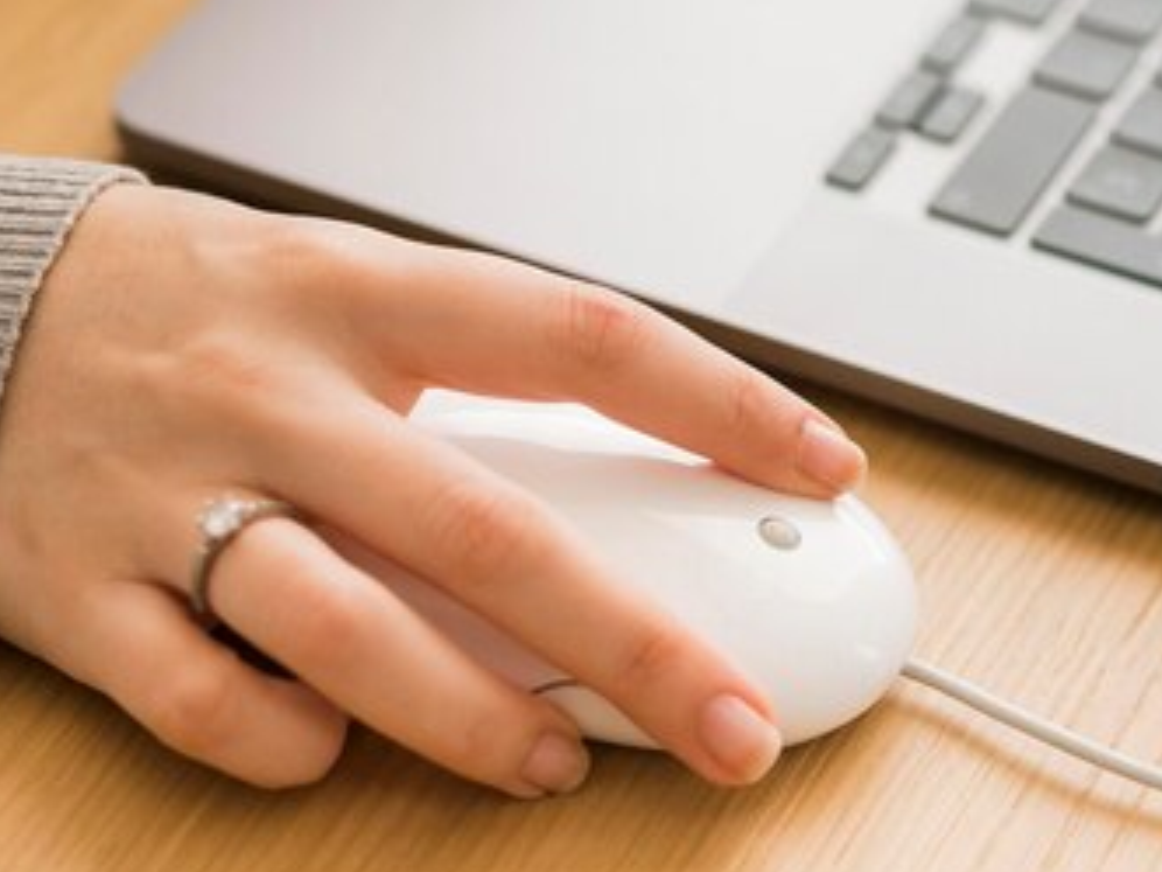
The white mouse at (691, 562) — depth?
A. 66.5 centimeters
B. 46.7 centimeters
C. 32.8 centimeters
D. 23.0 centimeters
A. 66.5 centimeters
